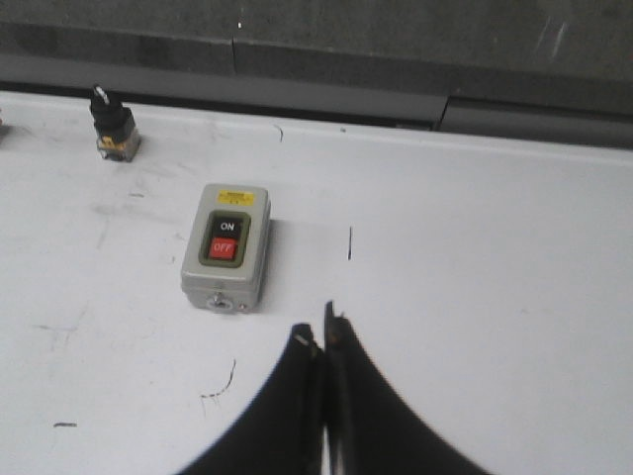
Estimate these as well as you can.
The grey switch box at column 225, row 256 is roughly 2.4 inches across.
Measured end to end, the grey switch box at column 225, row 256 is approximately 4.1 inches.
